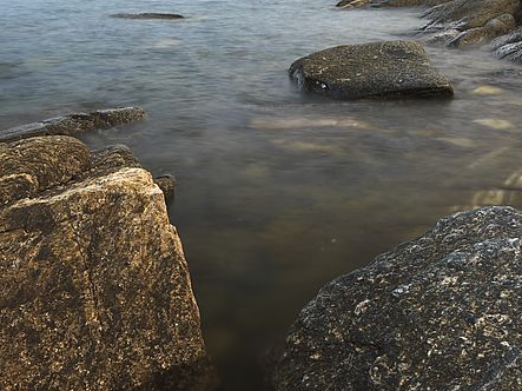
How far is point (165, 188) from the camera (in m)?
6.309
